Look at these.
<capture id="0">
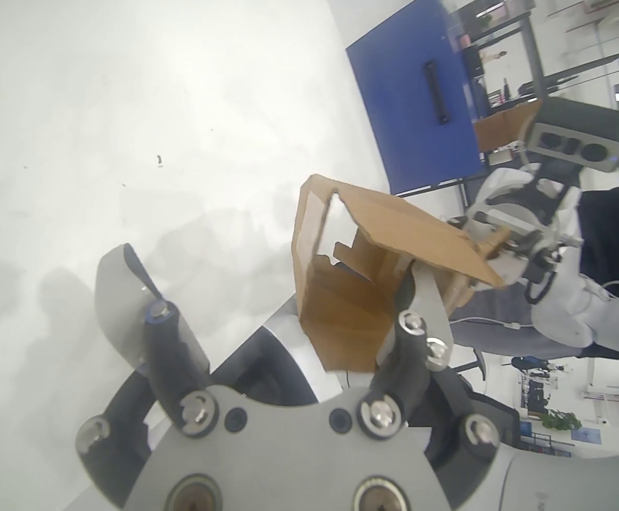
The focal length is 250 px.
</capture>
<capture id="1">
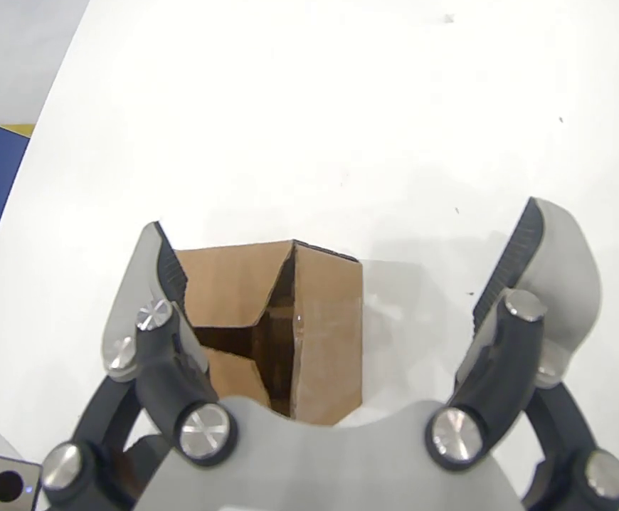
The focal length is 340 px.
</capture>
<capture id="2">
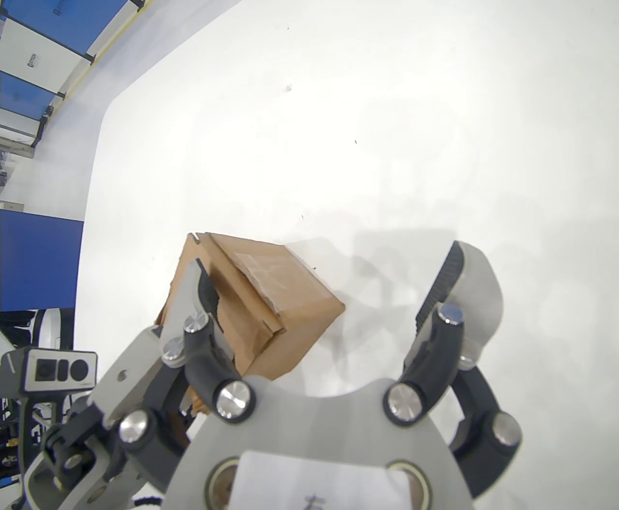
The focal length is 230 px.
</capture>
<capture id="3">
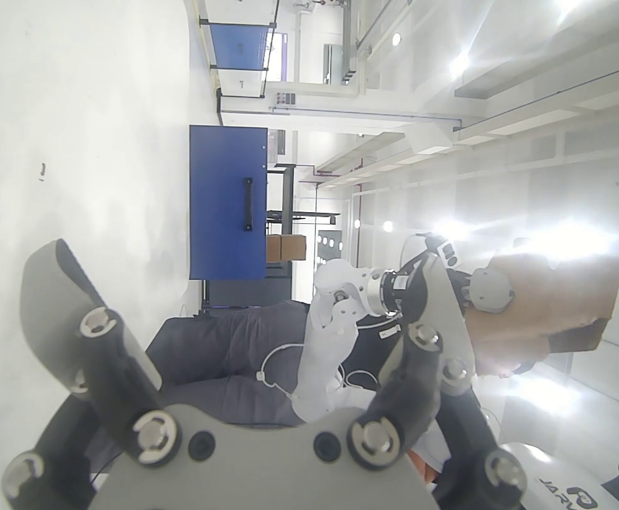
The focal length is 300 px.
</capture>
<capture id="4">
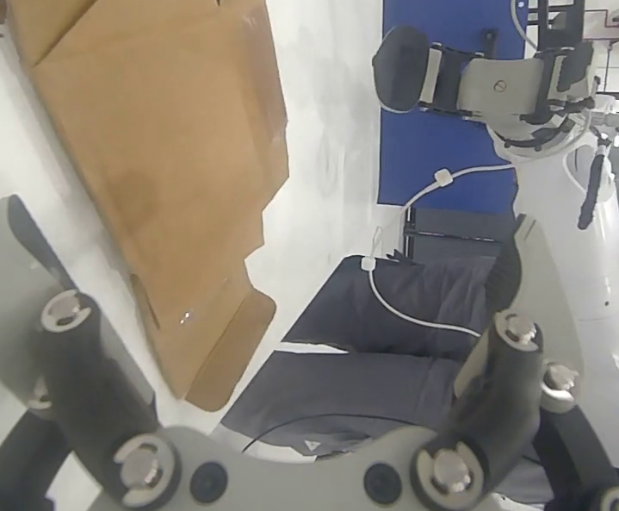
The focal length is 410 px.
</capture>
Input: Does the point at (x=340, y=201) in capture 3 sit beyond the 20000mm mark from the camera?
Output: Nope
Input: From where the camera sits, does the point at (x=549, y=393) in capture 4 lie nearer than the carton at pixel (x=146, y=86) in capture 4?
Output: Yep
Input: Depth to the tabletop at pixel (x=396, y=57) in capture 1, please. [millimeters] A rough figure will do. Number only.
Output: 227
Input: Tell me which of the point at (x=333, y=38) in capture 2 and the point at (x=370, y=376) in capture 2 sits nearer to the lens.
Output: point at (x=370, y=376) in capture 2
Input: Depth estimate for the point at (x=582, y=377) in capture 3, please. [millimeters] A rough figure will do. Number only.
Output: 3837
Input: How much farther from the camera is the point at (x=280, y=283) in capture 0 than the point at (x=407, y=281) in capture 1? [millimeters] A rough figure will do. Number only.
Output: 129
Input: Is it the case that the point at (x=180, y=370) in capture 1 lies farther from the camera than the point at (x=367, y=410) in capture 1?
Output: Nope
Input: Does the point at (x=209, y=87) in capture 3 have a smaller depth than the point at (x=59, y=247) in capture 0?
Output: Nope
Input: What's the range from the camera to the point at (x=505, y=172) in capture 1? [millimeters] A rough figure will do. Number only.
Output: 186
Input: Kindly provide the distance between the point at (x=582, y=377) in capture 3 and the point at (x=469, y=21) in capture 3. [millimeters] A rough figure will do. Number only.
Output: 5086
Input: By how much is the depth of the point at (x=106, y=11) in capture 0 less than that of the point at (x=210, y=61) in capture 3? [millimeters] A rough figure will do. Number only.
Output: 4200
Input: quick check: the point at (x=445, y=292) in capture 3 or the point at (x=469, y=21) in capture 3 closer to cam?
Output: point at (x=445, y=292) in capture 3
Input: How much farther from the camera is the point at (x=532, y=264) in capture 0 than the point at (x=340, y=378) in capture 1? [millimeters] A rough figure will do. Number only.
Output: 28
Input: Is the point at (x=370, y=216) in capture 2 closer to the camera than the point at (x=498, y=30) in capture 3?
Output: Yep
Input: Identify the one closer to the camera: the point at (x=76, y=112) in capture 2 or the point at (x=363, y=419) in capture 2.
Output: point at (x=363, y=419) in capture 2
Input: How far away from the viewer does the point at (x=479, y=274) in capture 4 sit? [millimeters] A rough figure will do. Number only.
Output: 854
